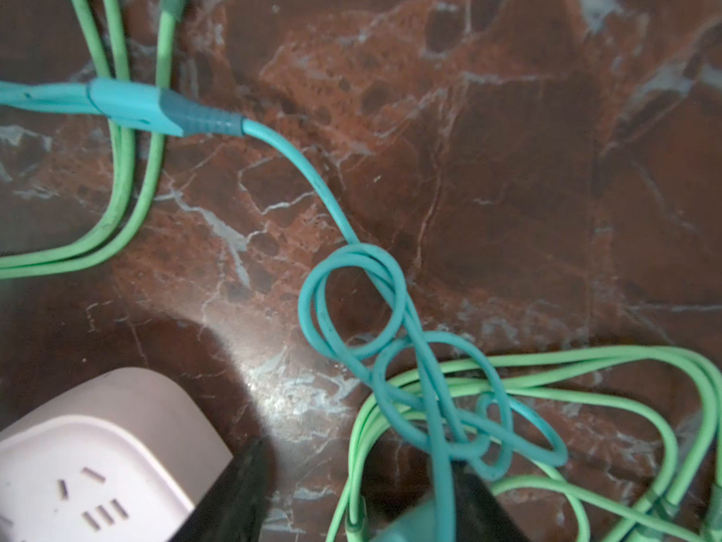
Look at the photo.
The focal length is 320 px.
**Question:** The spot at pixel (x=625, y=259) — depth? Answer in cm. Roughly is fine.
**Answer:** 11 cm

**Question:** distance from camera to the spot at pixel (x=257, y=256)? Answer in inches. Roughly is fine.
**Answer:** 4 in

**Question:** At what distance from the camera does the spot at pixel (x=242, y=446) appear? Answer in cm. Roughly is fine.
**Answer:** 13 cm

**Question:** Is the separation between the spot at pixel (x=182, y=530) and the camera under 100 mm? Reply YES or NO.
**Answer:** YES

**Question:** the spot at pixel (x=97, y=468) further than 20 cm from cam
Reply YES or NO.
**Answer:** NO

